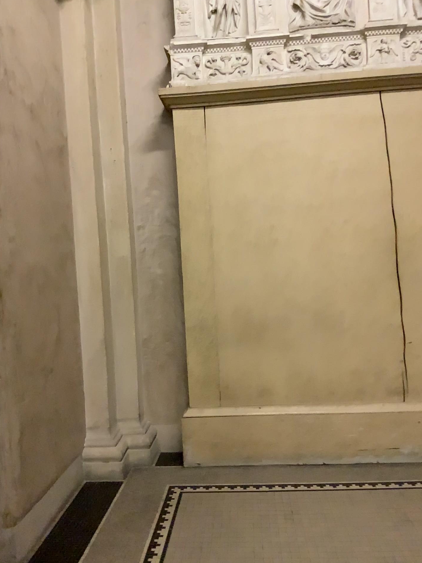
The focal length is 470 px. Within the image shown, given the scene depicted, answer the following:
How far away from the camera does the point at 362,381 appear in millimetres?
3324

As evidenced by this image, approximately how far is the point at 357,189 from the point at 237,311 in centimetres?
119

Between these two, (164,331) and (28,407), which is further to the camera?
(164,331)

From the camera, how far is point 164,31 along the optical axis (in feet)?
11.9

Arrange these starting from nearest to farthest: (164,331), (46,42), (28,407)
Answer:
1. (28,407)
2. (46,42)
3. (164,331)

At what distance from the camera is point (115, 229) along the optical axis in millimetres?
3462

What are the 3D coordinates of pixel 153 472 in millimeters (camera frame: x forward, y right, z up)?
(3289, -399, -1315)

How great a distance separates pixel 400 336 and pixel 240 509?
158cm

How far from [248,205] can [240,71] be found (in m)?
0.94

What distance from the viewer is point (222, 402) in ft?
11.2

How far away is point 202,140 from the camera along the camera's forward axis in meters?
3.33

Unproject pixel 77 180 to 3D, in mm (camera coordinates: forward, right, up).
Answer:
(3228, -913, 689)

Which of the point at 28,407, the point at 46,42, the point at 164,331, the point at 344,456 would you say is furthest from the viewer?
the point at 164,331

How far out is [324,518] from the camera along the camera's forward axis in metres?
2.61

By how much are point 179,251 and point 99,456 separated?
4.97ft

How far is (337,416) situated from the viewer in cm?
331

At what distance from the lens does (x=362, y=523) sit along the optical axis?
2544 millimetres

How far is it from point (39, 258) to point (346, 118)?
2.22 m

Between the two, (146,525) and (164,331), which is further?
(164,331)

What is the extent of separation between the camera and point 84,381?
10.8ft

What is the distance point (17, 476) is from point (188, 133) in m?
2.37

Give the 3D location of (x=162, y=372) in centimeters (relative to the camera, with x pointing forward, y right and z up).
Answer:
(366, -38, -70)

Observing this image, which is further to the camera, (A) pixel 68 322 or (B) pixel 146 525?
(A) pixel 68 322
